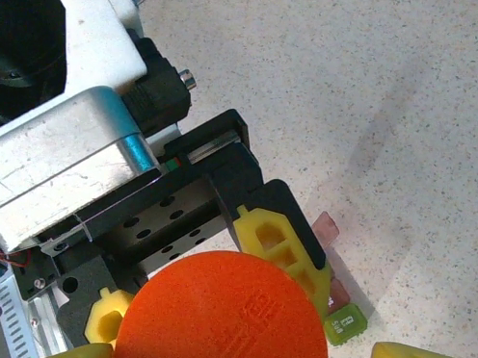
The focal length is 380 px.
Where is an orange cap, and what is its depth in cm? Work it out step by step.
Pixel: (221, 349)
Edges: (116, 349), (326, 349)
Size in the image = 326 − 116 = 210 px
Real size ≈ 4.8 cm
Depth = focal length × real size / size in the image = 380 × 4.8 / 210 = 8.7 cm
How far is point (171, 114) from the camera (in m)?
0.10
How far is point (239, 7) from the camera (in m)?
0.54
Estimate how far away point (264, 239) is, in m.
0.15
